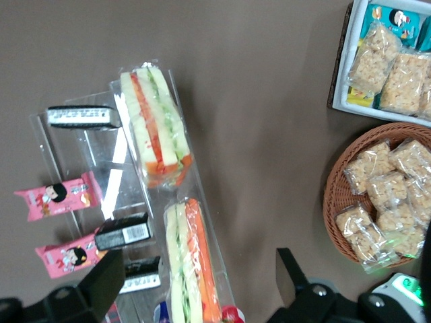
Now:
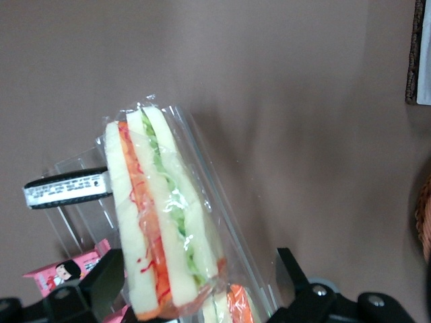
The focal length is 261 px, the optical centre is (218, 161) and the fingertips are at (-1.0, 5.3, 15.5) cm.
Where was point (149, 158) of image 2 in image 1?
[152, 95]
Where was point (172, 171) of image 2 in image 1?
[167, 104]
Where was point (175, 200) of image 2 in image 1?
[168, 117]
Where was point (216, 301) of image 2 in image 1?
[177, 206]
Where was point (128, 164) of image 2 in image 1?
[138, 96]
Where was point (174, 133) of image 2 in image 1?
[168, 85]
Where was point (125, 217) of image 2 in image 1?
[137, 122]
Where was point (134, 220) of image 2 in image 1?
[142, 124]
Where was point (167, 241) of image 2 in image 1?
[162, 135]
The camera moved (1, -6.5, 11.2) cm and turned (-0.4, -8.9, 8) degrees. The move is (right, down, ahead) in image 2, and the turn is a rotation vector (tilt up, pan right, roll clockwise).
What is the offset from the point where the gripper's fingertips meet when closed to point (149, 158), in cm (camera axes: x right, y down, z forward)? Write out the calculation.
In image 1: (152, 95)
Lens distortion: small
Without the rotation = (152, 95) rotated by (0.4, 8.9, -8) degrees = (185, 102)
Parallax in y = 102 − 158 = -56 px
Pixels from centre = 102 − 161 = -59 px
Depth = (focal length × move down − pixels from centre × move ahead) ÷ parallax = (261 × (-6.5) − (-59) × 11.2) ÷ (-56) = (-1696.5 − (-660.8)) ÷ (-56) = -1035.7 ÷ (-56) = 18.5 cm
Right of the camera = (x − centre x) × depth ÷ focal length = (149 − 218) × 18.5 ÷ 261 = -4.9 cm
Down from the camera = (y − centre y) × depth ÷ focal length = (158 − 161) × 18.5 ÷ 261 = -0.2 cm
Offset = (right, down, depth) − fingertips = (-4.9, -0.2, 18.5) − (-1.0, 5.3, 15.5) = (-3.9, -5.5, 3.0) cm
If I closed now, would that point be between the fingertips? no
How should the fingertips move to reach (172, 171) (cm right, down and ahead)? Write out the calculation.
In image 1: (167, 104)
Lens distortion: small
Without the rotation = (167, 104) rotated by (0.4, 8.9, -8) degrees = (201, 108)
Parallax in y = 108 − 171 = -63 px
Pixels from centre = 108 − 161 = -53 px
Depth = (focal length × move down − pixels from centre × move ahead) ÷ parallax = (261 × (-6.5) − (-53) × 11.2) ÷ (-63) = (-1696.5 − (-593.6)) ÷ (-63) = -1102.9 ÷ (-63) = 17.5 cm
Right of the camera = (x − centre x) × depth ÷ focal length = (172 − 218) × 17.5 ÷ 261 = -3.1 cm
Down from the camera = (y − centre y) × depth ÷ focal length = (171 − 161) × 17.5 ÷ 261 = 0.7 cm
Offset = (right, down, depth) − fingertips = (-3.1, 0.7, 17.5) − (-1.0, 5.3, 15.5) = (-2.1, -4.6, 2.0) cm
If I closed now, would that point be between the fingertips? no
